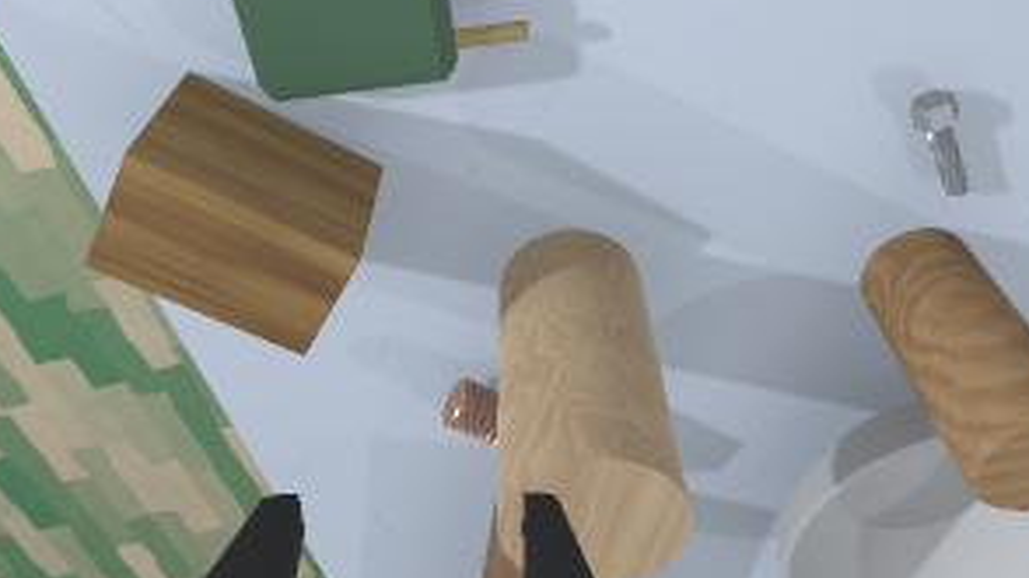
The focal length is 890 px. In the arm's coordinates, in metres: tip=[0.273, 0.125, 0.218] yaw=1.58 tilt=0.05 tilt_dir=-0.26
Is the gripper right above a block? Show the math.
Block: pixel (236, 215)
Spot straight below the gripper: (460, 82)
Error right in the image ≈ -0.046 m
Error up in the image ≈ -0.012 m
Image right, in the arm's axes = (cos(yaw), sin(yaw)) = (cos(1.58), sin(1.58)) = (-0.009, 1.000)
Image up, in the arm's axes = (-sin(yaw), cos(yaw)) = (-1.000, -0.009)
Move = error right × image right + error up × image up = -0.046 × (-0.009, 1.000) + (-0.012) × (-1.000, -0.009) = (0.012, -0.046) m
Target = tip + move = (0.273, 0.125) + (0.012, -0.046) = (0.285, 0.079) m
Length of the move = √(0.012² + (-0.046)²) = 0.048 m
Lined up (within 0.02 m)? 0.048 ≥ 0.02, so no
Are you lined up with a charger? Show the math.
Charger: pixel (355, 5)
Spot straight below the gripper: (460, 82)
Error right in the image ≈ -0.021 m
Error up in the image ≈ 0.024 m
Image right, in the arm's axes = (cos(yaw), sin(yaw)) = (cos(1.58), sin(1.58)) = (-0.009, 1.000)
Image up, in the arm's axes = (-sin(yaw), cos(yaw)) = (-1.000, -0.009)
Move = error right × image right + error up × image up = -0.021 × (-0.009, 1.000) + 0.024 × (-1.000, -0.009) = (-0.024, -0.021) m
Target = tip + move = (0.273, 0.125) + (-0.024, -0.021) = (0.249, 0.104) m
Length of the move = √((-0.024)² + (-0.021)²) = 0.032 m
Lined up (within 0.02 m)? 0.032 ≥ 0.02, so no
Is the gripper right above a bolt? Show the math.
Bolt: pixel (943, 138)
Spot straight below the gripper: (460, 82)
Error right in the image ≈ 0.120 m
Error up in the image ≈ -0.010 m
Image right, in the arm's axes = (cos(yaw), sin(yaw)) = (cos(1.58), sin(1.58)) = (-0.009, 1.000)
Image up, in the arm's axes = (-sin(yaw), cos(yaw)) = (-1.000, -0.009)
Move = error right × image right + error up × image up = 0.120 × (-0.009, 1.000) + (-0.010) × (-1.000, -0.009) = (0.009, 0.120) m
Target = tip + move = (0.273, 0.125) + (0.009, 0.120) = (0.282, 0.245) m
Length of the move = √(0.009² + 0.120²) = 0.120 m
Lined up (within 0.02 m)? 0.120 ≥ 0.02, so no
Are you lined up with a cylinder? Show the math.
Cylinder: pixel (586, 408)
Spot straight below the gripper: (460, 82)
Error right in the image ≈ 0.029 m
Error up in the image ≈ -0.042 m
Image right, in the arm's axes = (cos(yaw), sin(yaw)) = (cos(1.58), sin(1.58)) = (-0.009, 1.000)
Image up, in the arm's axes = (-sin(yaw), cos(yaw)) = (-1.000, -0.009)
Move = error right × image right + error up × image up = 0.029 × (-0.009, 1.000) + (-0.042) × (-1.000, -0.009) = (0.042, 0.029) m
Target = tip + move = (0.273, 0.125) + (0.042, 0.029) = (0.315, 0.154) m
Length of the move = √(0.042² + 0.029²) = 0.051 m
Lined up (within 0.02 m)? 0.051 ≥ 0.02, so no
